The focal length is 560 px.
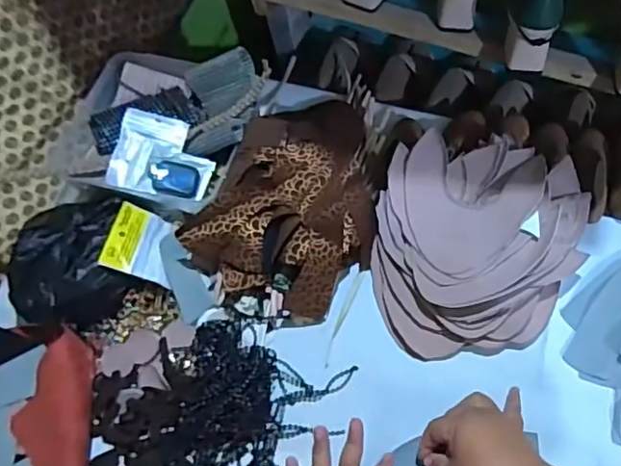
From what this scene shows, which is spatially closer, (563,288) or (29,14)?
(563,288)

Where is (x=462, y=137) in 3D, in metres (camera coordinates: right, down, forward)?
(0.192, -0.120, 0.678)

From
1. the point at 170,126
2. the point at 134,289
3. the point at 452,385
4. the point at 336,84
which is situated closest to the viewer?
the point at 452,385

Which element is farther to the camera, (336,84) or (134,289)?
(336,84)

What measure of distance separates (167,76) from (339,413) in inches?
18.67

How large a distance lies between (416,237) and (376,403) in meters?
0.187

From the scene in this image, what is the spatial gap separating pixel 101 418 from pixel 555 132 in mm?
620

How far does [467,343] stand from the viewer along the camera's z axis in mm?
602

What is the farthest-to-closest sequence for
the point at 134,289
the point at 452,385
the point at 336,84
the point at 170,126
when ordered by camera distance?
the point at 336,84, the point at 170,126, the point at 134,289, the point at 452,385

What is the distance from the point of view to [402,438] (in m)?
0.567

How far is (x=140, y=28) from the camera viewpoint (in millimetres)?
914

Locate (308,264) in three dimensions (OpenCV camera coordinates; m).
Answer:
(0.003, 0.034, 0.620)

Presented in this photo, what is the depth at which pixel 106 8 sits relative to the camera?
2.771 ft

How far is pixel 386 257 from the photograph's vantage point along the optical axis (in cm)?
64.6

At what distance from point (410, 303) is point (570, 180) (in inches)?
9.12

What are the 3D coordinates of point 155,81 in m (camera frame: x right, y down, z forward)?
(-0.188, -0.193, 0.771)

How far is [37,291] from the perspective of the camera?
63.8 cm

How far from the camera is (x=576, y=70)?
2.107ft

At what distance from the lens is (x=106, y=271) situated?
63.3 cm

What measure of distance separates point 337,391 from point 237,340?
4.80 inches

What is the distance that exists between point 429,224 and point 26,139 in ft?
1.721

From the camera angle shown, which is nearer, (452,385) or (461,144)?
(452,385)

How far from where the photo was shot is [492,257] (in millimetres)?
584
